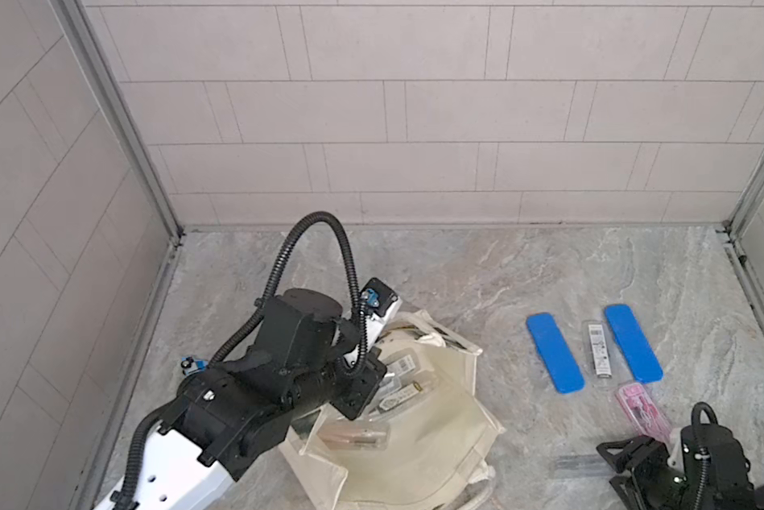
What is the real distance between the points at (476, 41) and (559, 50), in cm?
13.9
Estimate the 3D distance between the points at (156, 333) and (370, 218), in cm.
46.2
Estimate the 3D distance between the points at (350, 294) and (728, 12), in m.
0.760
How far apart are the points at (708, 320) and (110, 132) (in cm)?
110.4
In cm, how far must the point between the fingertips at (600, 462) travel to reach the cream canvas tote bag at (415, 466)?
26.5
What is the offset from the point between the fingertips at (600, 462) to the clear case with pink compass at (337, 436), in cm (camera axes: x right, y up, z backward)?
-38.2, 2.8, -3.2
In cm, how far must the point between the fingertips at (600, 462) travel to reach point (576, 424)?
9.5
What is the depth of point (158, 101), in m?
1.024
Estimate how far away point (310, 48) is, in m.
0.956
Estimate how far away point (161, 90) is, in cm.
102.3
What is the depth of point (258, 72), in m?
0.986
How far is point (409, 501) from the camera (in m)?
0.762
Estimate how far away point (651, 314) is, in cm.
107.7
